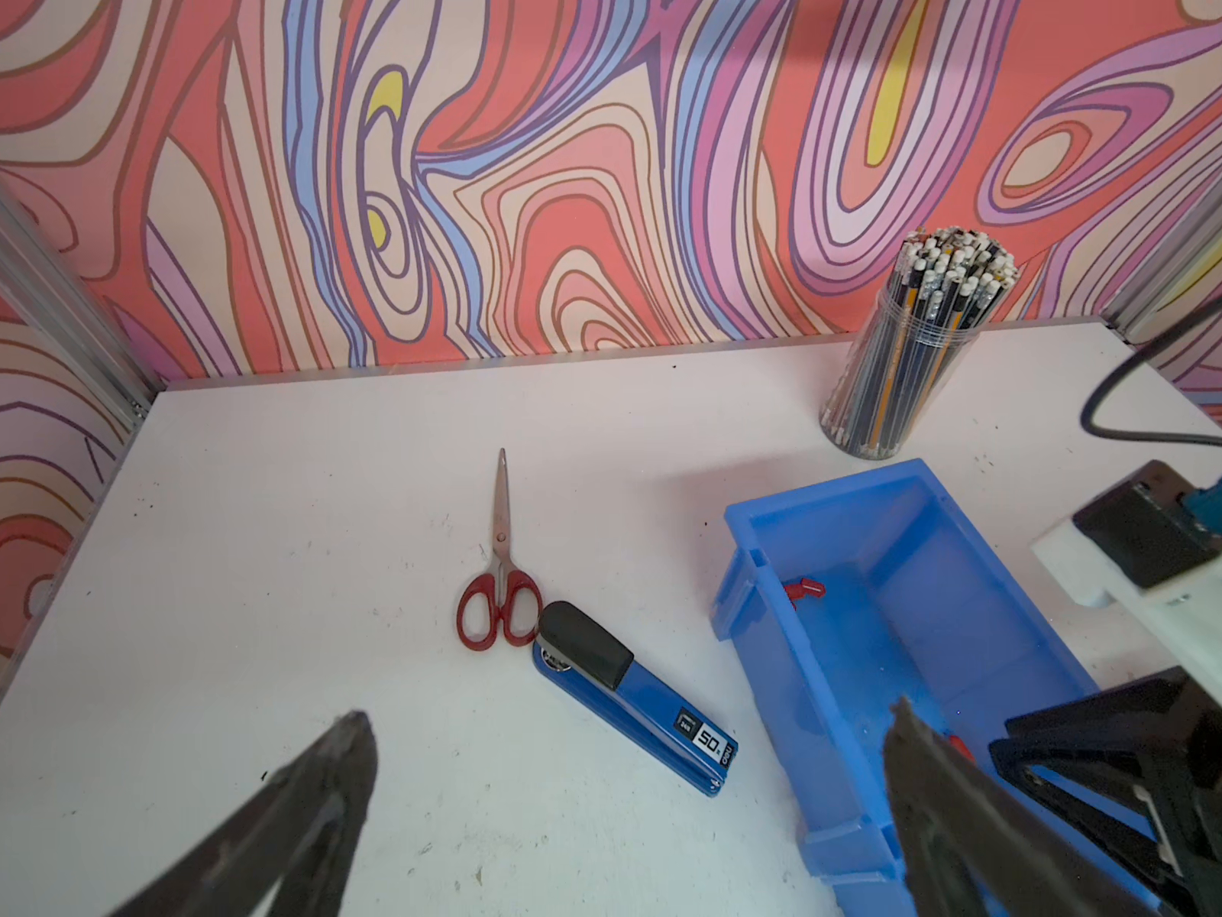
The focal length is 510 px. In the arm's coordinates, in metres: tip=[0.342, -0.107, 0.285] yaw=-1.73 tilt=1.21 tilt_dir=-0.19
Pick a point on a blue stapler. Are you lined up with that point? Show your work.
Blue stapler: pixel (640, 708)
Where the gripper would land, going straight down: (579, 880)
Gap right in the image ≈ 0.032 m
Gap up in the image ≈ 0.075 m
Image right, in the arm's axes = (cos(yaw), sin(yaw)) = (cos(-1.73), sin(-1.73)) = (-0.159, -0.987)
Image up, in the arm's axes = (-sin(yaw), cos(yaw)) = (0.987, -0.159)
Move = gap right × image right + gap up × image up = 0.032 × (-0.159, -0.987) + 0.075 × (0.987, -0.159) = (0.069, -0.044) m
Goal = tip + move = (0.342, -0.107) + (0.069, -0.044) = (0.411, -0.151) m
Distance to move = √(0.069² + (-0.044)²) = 0.082 m
Lined up (within 0.02 m)? 0.082 ≥ 0.02, so no
